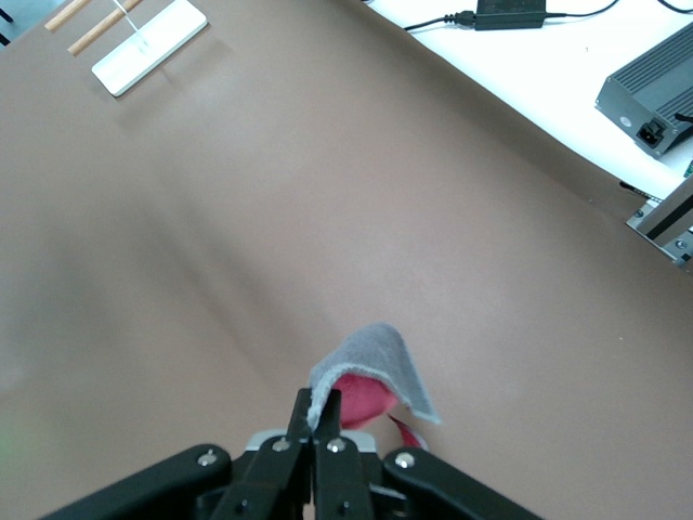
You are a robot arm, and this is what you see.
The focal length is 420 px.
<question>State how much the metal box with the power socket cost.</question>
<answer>The photo doesn't show what the metal box cost, so I can't tell.</answer>
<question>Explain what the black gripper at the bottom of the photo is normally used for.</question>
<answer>It is normally used for grasping and holding objects so they can be picked up or moved.</answer>
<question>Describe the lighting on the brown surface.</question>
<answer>The brown surface is lit fairly evenly, with soft, blurry reflections on the left side.</answer>
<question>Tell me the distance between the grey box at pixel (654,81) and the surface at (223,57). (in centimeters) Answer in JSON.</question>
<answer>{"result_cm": 70.8}</answer>
